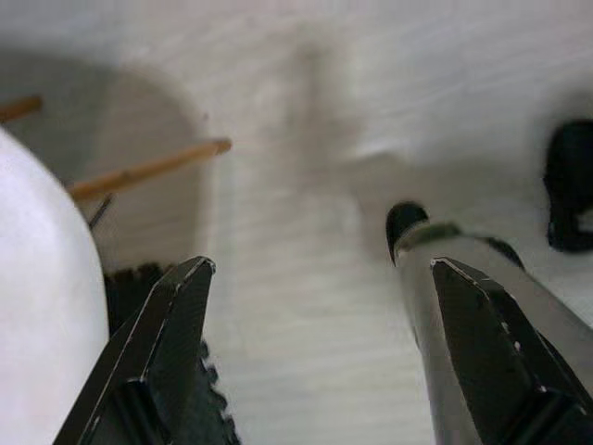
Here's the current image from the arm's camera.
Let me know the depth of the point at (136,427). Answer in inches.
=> 3
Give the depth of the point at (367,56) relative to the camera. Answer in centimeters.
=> 55
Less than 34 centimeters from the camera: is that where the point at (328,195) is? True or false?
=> false
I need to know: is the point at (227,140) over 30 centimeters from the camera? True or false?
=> true
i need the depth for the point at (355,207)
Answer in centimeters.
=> 62
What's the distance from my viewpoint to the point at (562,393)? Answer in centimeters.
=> 6
